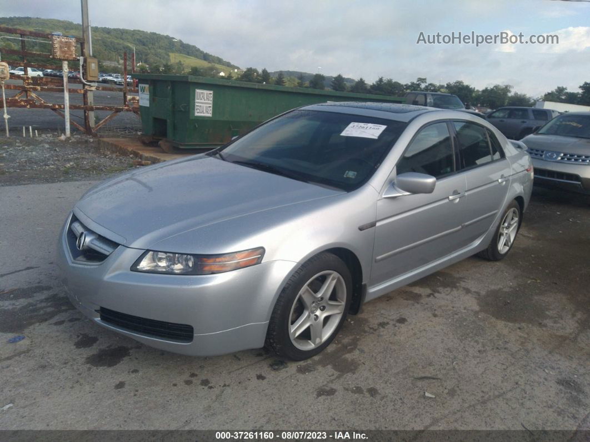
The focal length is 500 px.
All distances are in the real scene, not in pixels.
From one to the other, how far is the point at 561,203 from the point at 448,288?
502cm

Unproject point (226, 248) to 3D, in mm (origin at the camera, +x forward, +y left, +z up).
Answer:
(2629, 362, -146)

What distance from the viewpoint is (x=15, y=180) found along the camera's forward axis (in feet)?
24.0

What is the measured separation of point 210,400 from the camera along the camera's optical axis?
2703mm

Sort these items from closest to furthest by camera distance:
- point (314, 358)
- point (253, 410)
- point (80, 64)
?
point (253, 410)
point (314, 358)
point (80, 64)

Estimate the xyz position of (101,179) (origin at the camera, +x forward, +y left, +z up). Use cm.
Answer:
(768, 297, 64)

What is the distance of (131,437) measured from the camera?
94.2 inches

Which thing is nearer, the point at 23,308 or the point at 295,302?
the point at 295,302

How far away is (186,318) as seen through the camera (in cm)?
262

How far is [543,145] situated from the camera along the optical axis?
27.0ft

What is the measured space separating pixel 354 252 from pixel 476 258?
251cm

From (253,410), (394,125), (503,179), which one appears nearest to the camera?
(253,410)

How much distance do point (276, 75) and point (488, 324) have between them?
15197 mm

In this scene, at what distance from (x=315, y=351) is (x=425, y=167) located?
1.65 m

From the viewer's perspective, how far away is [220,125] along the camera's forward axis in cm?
930

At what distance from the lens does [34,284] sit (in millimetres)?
3918

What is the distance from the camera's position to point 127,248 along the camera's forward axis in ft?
8.91

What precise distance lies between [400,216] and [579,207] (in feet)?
19.7

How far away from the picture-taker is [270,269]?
2717 millimetres

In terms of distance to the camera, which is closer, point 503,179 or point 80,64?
point 503,179

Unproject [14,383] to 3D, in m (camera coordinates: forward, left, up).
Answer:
(2.73, 1.54, -0.89)

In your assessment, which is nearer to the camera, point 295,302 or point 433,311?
point 295,302

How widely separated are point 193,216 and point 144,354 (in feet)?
3.06
